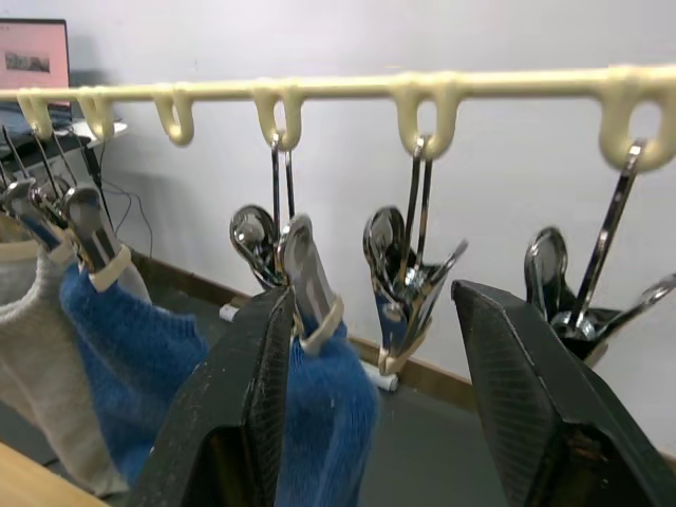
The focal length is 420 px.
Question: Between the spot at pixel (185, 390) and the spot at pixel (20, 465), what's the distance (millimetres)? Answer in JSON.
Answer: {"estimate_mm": 296}

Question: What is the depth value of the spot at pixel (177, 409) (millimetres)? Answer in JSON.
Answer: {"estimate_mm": 63}

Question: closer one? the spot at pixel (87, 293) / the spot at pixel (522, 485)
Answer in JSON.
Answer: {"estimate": "spot at pixel (522, 485)"}

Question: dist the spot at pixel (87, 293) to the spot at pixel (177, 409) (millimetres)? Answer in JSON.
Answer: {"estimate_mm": 144}

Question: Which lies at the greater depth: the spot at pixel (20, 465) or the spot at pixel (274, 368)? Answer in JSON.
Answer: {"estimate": "spot at pixel (20, 465)"}

